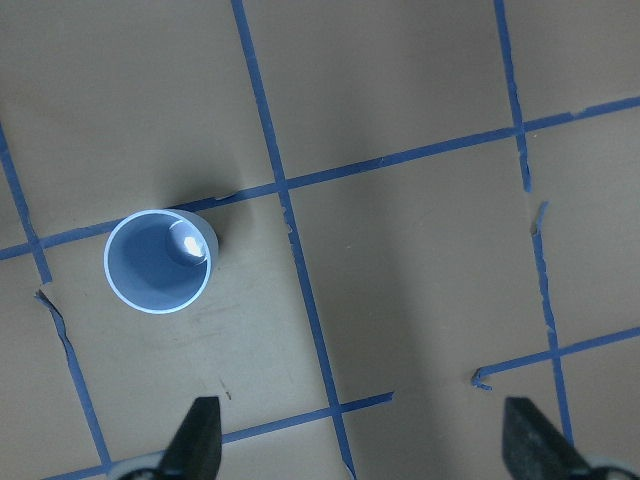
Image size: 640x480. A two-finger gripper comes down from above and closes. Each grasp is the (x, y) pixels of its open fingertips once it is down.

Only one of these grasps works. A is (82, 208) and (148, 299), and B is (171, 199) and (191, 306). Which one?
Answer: B

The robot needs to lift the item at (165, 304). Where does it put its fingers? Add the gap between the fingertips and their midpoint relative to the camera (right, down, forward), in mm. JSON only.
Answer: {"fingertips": [[134, 209], [199, 300]], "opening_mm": 90, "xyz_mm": [-126, 12, 378]}

